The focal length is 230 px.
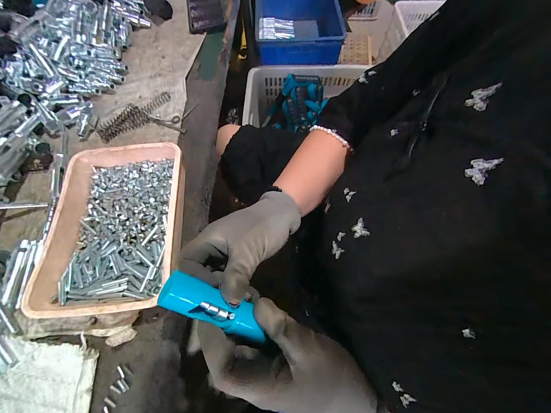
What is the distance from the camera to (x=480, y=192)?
16.4cm

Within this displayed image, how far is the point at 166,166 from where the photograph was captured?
317 millimetres

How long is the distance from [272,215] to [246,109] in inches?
32.76

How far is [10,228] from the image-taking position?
0.307 metres

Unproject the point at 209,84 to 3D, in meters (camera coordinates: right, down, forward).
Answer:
(-0.118, -0.218, 0.413)

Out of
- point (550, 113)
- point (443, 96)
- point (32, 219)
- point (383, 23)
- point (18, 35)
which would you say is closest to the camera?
point (550, 113)

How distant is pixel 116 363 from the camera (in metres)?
0.235

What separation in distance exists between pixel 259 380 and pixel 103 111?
456mm

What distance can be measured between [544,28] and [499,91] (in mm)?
38

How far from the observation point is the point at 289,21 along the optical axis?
1.032m

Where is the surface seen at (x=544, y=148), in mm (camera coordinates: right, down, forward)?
(163, -35, 141)

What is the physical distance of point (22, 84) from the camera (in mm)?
368

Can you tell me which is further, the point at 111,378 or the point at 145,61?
the point at 145,61

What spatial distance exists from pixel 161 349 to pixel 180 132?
294 millimetres

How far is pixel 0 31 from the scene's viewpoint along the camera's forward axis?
357mm

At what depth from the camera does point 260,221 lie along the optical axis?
23.6 cm

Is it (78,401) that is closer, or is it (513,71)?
(513,71)

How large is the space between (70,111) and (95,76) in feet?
0.290

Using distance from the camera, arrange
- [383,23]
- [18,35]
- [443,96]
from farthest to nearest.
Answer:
[383,23], [18,35], [443,96]

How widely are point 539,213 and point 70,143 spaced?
1.763ft

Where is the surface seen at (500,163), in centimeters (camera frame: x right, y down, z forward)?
(15.0, -2.9, 15.4)

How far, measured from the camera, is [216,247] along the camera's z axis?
23.5 centimetres
